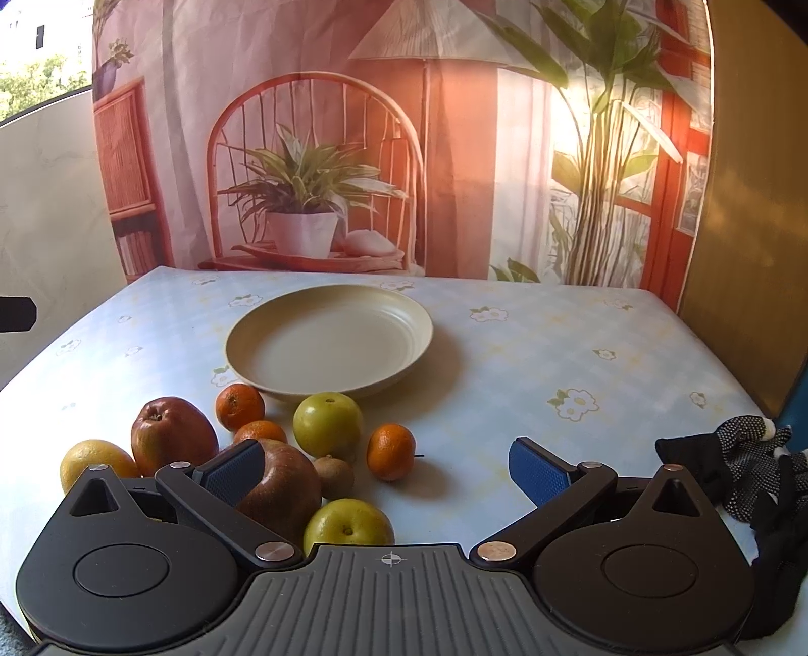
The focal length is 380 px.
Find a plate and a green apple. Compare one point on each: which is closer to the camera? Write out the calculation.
Plate: pixel (329, 344), depth ~ 36.5 cm
Green apple: pixel (329, 424), depth ~ 23.0 cm
Depths: 23.0 < 36.5
Closer to the camera: green apple
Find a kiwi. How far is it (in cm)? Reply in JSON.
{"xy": [332, 474], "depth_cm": 21.2}
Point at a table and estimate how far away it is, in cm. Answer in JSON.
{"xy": [504, 352], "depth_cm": 35.3}
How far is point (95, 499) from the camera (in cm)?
6.6
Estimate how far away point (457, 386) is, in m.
0.31
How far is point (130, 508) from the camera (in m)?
0.06
